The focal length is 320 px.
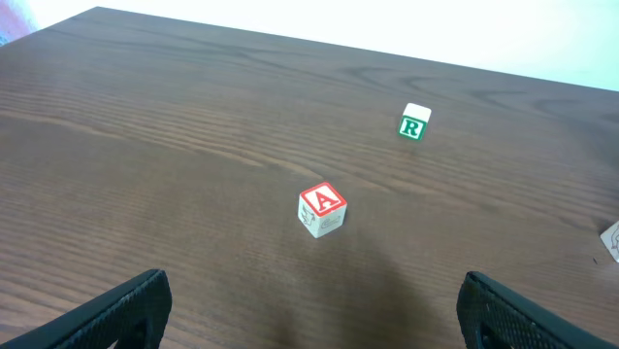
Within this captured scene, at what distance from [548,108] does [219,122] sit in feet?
1.583

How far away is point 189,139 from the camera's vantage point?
0.355 metres

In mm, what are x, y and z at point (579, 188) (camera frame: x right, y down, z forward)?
(301, 15, 345)

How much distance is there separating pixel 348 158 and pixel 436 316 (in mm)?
179

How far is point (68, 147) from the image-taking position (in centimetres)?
33.0

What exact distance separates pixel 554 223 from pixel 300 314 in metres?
0.266

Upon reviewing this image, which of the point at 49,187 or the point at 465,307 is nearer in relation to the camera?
the point at 465,307

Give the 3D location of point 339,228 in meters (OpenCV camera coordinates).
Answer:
(0.026, 0.048, 0.281)

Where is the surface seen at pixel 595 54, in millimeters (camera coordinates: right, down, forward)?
(484, -203, 526)

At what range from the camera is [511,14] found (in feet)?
1.674

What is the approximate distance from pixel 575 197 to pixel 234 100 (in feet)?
1.360

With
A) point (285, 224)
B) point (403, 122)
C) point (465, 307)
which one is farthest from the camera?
point (403, 122)

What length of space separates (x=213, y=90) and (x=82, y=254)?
263 millimetres

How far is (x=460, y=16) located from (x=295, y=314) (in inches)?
21.44

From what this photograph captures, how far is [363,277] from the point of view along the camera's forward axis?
24.9cm

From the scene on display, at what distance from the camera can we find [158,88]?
0.426m

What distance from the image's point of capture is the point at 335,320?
223 millimetres

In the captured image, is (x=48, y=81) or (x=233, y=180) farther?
(x=48, y=81)

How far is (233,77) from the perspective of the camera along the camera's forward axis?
464 mm

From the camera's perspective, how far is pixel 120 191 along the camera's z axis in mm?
293

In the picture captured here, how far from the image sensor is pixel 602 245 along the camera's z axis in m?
0.289

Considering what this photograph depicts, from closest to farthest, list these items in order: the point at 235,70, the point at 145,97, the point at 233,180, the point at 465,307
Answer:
1. the point at 465,307
2. the point at 233,180
3. the point at 145,97
4. the point at 235,70

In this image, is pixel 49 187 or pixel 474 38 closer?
pixel 49 187
